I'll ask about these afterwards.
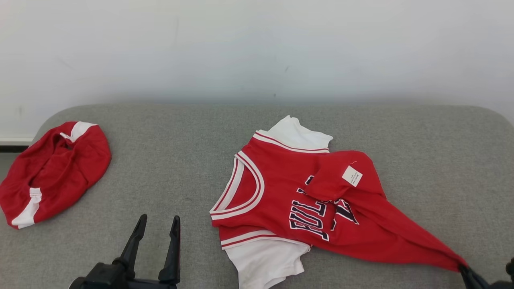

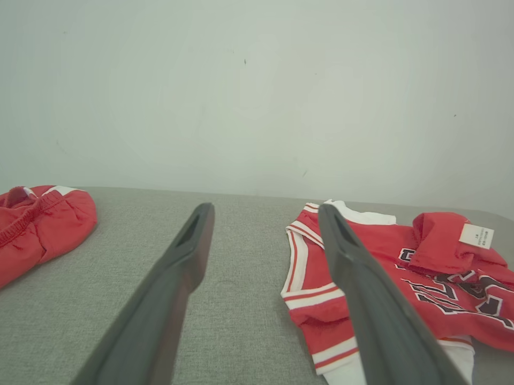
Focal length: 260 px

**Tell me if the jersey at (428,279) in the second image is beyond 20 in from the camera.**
No.

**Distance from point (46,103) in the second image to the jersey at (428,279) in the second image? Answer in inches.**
30.2

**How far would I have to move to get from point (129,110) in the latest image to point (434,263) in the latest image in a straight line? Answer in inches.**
24.6

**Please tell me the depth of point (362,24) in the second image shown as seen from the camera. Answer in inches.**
22.3

